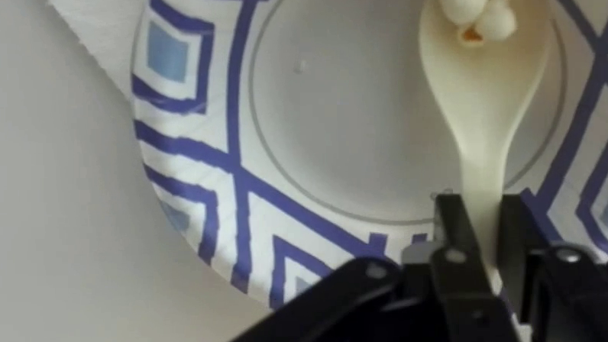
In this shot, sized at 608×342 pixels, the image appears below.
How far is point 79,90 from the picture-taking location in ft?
0.631

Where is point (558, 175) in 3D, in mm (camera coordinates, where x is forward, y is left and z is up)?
(168, -80, -2)

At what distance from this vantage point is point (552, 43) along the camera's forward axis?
0.514ft

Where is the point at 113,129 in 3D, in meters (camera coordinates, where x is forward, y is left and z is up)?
(0.199, 0.063, 0.014)

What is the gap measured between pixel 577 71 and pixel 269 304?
11.6cm

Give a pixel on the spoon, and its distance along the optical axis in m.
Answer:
[484,119], 0.159 m

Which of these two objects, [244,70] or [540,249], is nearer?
[540,249]

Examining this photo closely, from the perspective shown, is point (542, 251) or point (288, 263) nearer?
point (542, 251)

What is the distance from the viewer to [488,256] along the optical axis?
155 mm

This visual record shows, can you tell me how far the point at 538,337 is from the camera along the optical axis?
126 mm

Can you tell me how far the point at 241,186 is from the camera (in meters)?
0.180

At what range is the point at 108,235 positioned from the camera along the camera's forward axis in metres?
0.223

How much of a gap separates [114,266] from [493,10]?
17.0 cm

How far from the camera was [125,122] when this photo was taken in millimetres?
197

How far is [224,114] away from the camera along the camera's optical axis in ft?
0.563

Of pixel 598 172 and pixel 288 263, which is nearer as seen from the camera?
pixel 598 172

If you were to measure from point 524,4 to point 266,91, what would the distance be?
8.1 cm

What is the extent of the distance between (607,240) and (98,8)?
0.165m
